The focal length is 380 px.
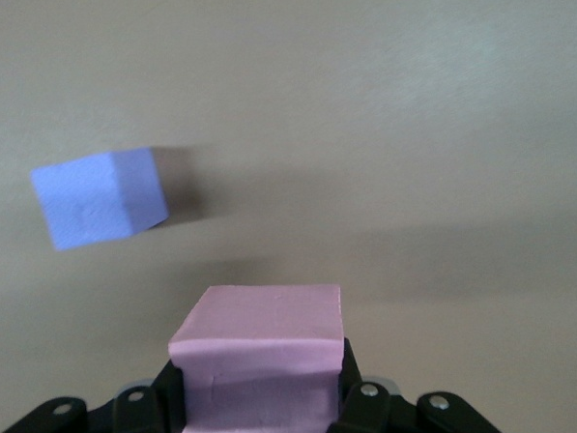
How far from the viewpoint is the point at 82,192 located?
0.782 feet

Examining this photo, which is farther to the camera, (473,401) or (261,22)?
(473,401)

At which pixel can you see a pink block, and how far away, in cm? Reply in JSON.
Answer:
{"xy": [259, 357], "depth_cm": 12.7}

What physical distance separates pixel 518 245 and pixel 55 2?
394 mm

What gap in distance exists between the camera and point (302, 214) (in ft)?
0.97

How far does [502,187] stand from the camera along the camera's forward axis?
27.8cm

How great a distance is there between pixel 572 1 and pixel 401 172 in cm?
15.5

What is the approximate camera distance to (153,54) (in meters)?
0.28

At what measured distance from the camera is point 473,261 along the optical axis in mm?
293

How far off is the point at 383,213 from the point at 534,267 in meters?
0.13

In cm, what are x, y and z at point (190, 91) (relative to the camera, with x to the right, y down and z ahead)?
(-7.3, -9.4, 28.1)

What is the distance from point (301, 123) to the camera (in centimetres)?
28.0

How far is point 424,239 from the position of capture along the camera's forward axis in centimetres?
29.2

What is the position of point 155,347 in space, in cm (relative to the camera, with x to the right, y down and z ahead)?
(-11.9, 11.7, 33.4)

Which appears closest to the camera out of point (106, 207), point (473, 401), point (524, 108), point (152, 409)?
point (152, 409)

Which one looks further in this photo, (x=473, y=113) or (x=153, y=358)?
(x=153, y=358)

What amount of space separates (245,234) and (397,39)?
0.18 m

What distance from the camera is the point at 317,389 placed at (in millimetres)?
128
